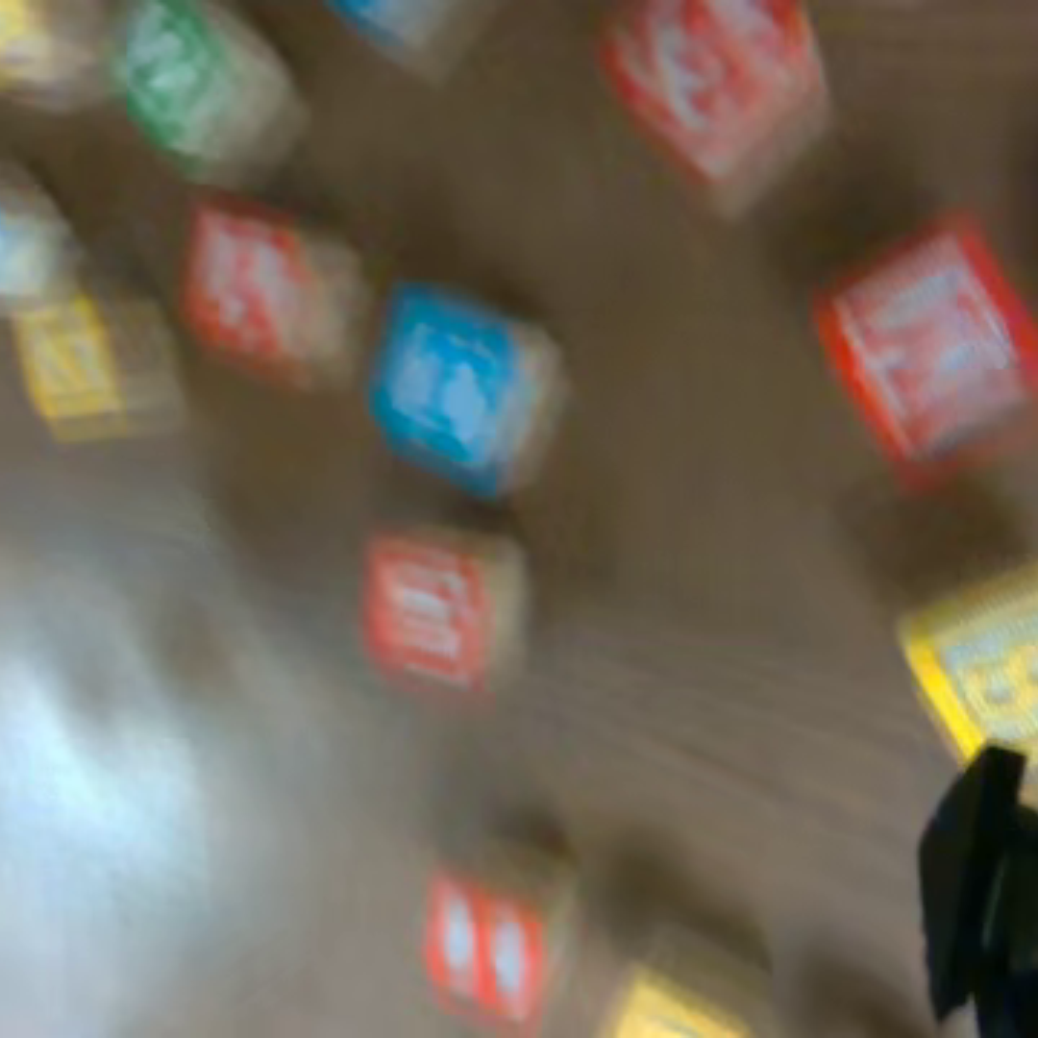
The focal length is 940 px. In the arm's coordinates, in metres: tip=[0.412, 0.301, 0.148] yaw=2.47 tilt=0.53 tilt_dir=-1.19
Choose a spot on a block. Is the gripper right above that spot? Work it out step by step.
Block: at (1022, 679)
Going straight down, the gripper lands at: (682, 563)
Error right in the picture ≈ 0.069 m
Error up in the picture ≈ -0.008 m
Picture right, in the arm's axes = (cos(yaw), sin(yaw)) = (cos(2.47), sin(2.47)) = (-0.783, 0.622)
Picture up, in the arm's axes = (-sin(yaw), cos(yaw)) = (-0.622, -0.783)
Move = error right · picture right + error up · picture up = 0.069 · (-0.783, 0.622) + (-0.008) · (-0.622, -0.783) = (-0.049, 0.049) m
Goal = tip + move = (0.412, 0.301) + (-0.049, 0.049) = (0.363, 0.350) m
Distance to move = √((-0.049)² + 0.049²) = 0.069 m
Lined up (within 0.02 m)? 0.069 ≥ 0.02, so no
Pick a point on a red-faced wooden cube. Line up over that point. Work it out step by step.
Red-faced wooden cube: at (445, 578)
Going straight down, the gripper lands at: (682, 563)
Error right in the picture ≈ -0.050 m
Error up in the picture ≈ -0.003 m
Picture right, in the arm's axes = (cos(yaw), sin(yaw)) = (cos(2.47), sin(2.47)) = (-0.783, 0.622)
Picture up, in the arm's axes = (-sin(yaw), cos(yaw)) = (-0.622, -0.783)
Move = error right · picture right + error up · picture up = -0.050 · (-0.783, 0.622) + (-0.003) · (-0.622, -0.783) = (0.041, -0.029) m
Goal = tip + move = (0.412, 0.301) + (0.041, -0.029) = (0.453, 0.272) m
Distance to move = √(0.041² + (-0.029)²) = 0.050 m
Already lined up (within 0.02 m)? 0.050 ≥ 0.02, so no
